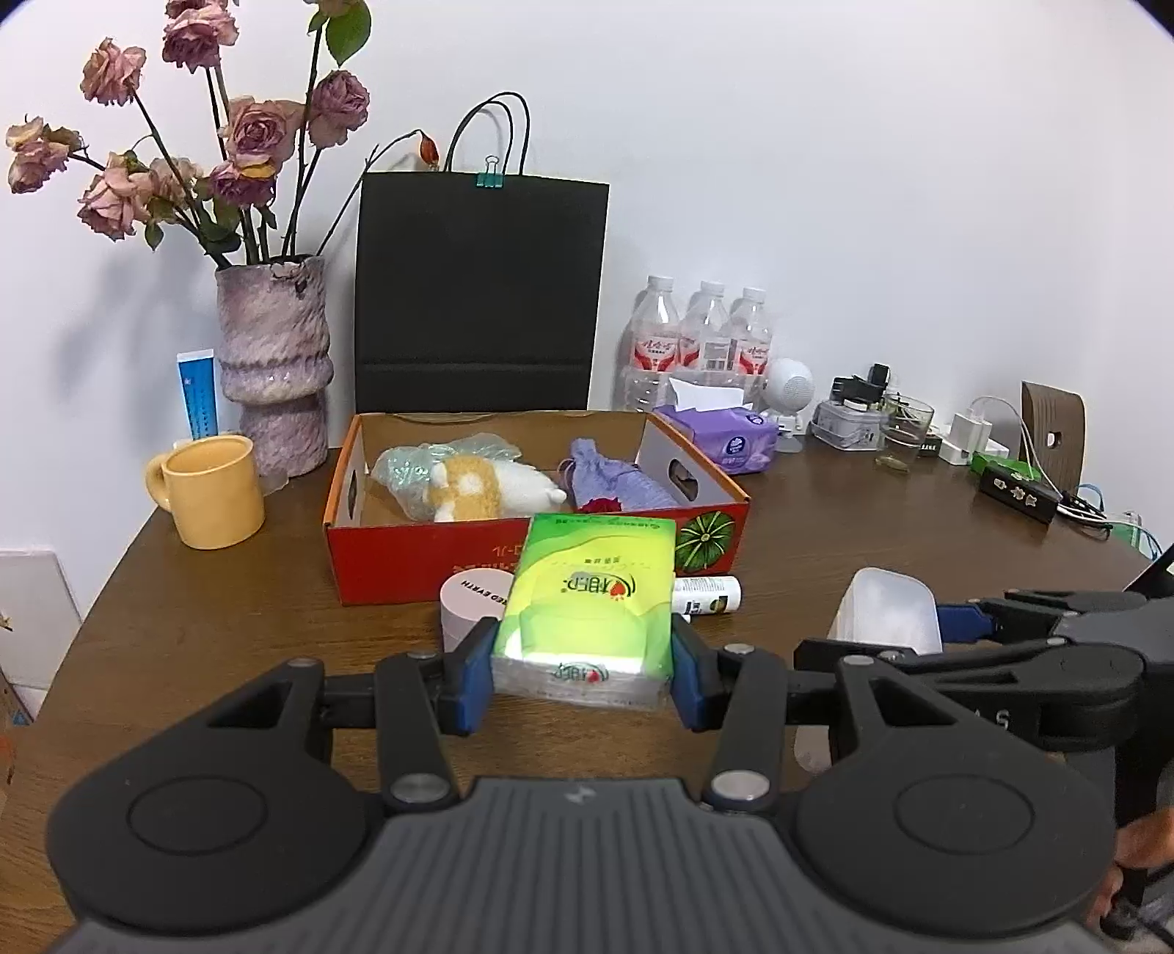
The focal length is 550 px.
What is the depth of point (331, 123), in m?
0.364
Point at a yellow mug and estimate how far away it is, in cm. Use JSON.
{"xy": [205, 481], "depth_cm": 39.1}
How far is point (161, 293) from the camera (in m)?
0.505
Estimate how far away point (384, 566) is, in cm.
37.1
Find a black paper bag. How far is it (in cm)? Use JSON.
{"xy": [475, 286], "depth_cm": 52.1}
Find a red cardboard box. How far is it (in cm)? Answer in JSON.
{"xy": [385, 558], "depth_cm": 36.7}
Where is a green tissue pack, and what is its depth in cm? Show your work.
Pixel: (588, 607)
Edges: (506, 607), (670, 612)
Span in the image = sqrt((670 - 506)^2 + (612 - 607)^2) = 164 px
Real span: about 4.4 cm
Depth = focal length * real span / span in the image = 550 * 4.4 / 164 = 14.8 cm
